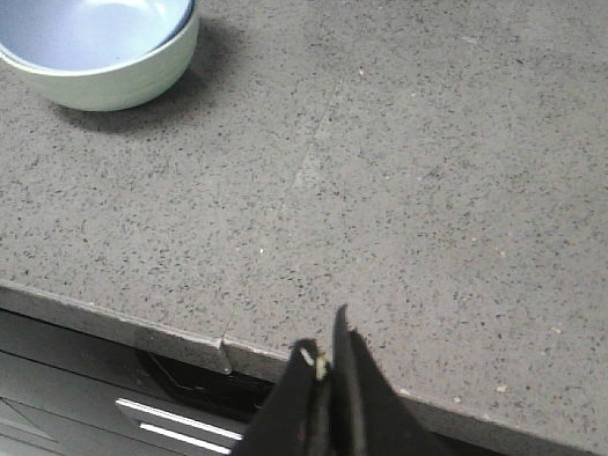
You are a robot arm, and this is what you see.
* **the spot at (441,432) camera depth (mm):** 280
* **the spot at (158,26) observed depth (mm):** 403
* **nearer item, the spot at (521,58) vs the spot at (119,338):** spot at (119,338)
* **dist the spot at (387,368) to the spot at (119,338) (mm):** 151
